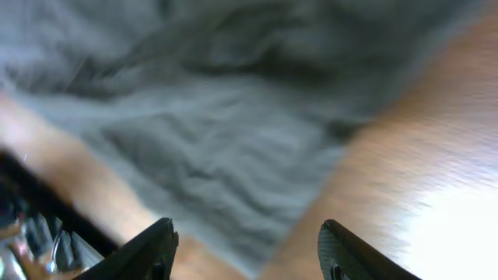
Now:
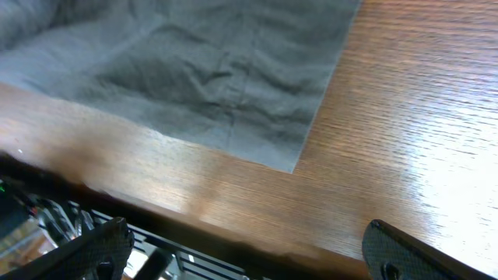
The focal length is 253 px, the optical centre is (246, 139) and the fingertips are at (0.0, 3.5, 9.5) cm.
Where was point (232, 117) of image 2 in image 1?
[206, 217]
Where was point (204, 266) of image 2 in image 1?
out of view
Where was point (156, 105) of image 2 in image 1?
[143, 179]
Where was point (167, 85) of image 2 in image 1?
[157, 164]
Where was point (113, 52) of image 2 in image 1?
[121, 118]
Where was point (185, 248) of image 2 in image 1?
out of view
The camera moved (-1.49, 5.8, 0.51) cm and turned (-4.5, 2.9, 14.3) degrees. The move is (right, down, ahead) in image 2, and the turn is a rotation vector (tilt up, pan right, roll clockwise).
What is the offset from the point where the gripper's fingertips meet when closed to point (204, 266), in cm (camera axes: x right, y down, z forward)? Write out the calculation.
Same point in image 1: out of view, so can't triangulate
Estimated depth ≈ 27.6 cm
Right of the camera ≈ -4.7 cm
Down from the camera ≈ 14.0 cm
Offset = (right, down, depth) - fingertips = (-4.7, 14.0, 27.6) - (0.0, 3.5, 9.5) = (-4.7, 10.5, 18.1) cm
Is that point where the fingertips would close? no
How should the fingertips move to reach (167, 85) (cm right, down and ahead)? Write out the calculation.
Same point in image 1: (157, 164)
Lens distortion: small
With the camera's turn undone = (157, 164) rotated by (4.5, -2.9, -14.3) degrees = (150, 168)
Shift in y = 168 - 85 = 83 px
Pixels from centre = 168 - 139 = 29 px
Depth = (focal length × move down - pixels from centre × move ahead) / shift = (253 × 5.8 - 29 × 0.51) / 83 = (1467.4 - 14.79) / 83 = 1452.61 / 83 = 17.5 cm
Right of the camera = (x - centre x) × depth / focal length = (167 - 246) × 17.5 / 253 = -5.5 cm
Down from the camera = (y - centre y) × depth / focal length = (85 - 139) × 17.5 / 253 = -3.7 cm
Offset = (right, down, depth) - fingertips = (-5.5, -3.7, 17.5) - (0.0, 3.5, 9.5) = (-5.5, -7.2, 8.0) cm
Is that point where the fingertips would close? no
